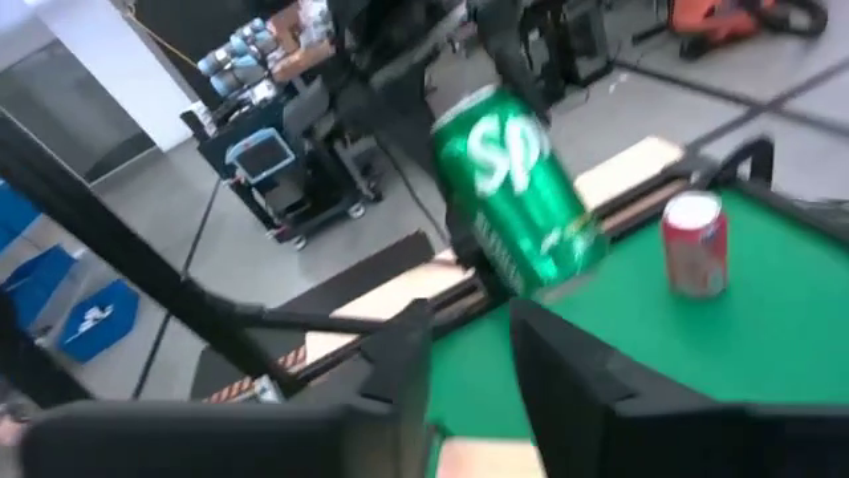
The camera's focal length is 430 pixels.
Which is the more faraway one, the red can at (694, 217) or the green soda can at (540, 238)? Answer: The red can.
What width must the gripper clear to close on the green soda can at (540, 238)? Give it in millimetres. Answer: About 62 mm.
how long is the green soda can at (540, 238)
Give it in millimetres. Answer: About 122 mm.
